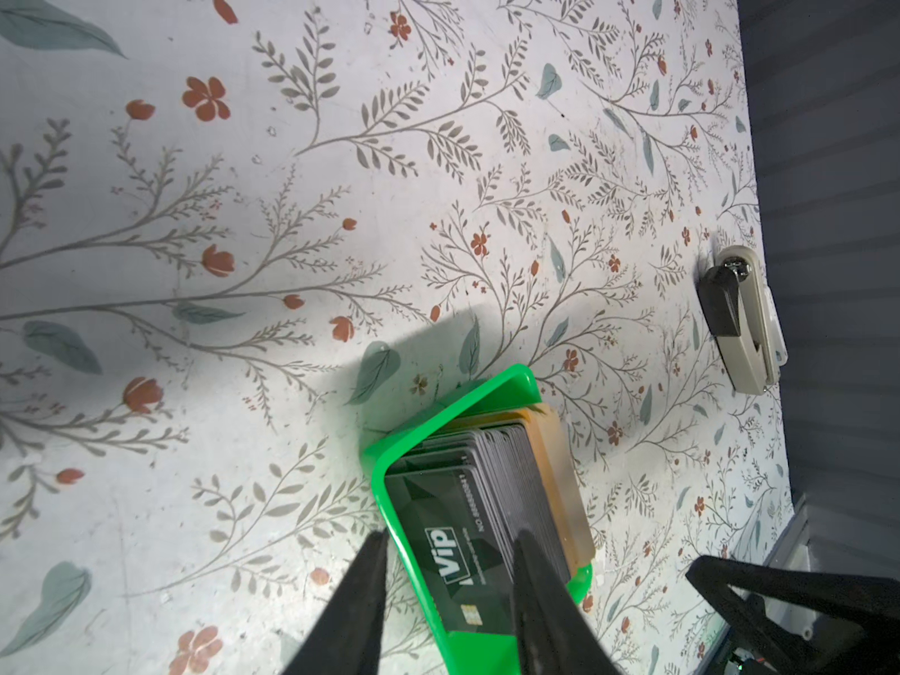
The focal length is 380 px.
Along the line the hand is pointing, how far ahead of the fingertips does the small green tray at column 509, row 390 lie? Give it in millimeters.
approx. 100 mm
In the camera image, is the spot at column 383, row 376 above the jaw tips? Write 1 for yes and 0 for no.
1
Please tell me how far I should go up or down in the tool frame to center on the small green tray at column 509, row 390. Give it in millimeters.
21 mm down
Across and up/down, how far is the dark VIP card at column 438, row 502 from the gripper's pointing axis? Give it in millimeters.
3 mm left, 50 mm down
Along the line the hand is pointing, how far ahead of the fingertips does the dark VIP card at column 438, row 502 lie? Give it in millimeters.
approx. 60 mm
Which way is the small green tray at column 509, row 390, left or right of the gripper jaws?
right
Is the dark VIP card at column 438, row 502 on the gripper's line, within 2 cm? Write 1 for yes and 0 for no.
0
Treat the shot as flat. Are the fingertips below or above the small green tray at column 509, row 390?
below
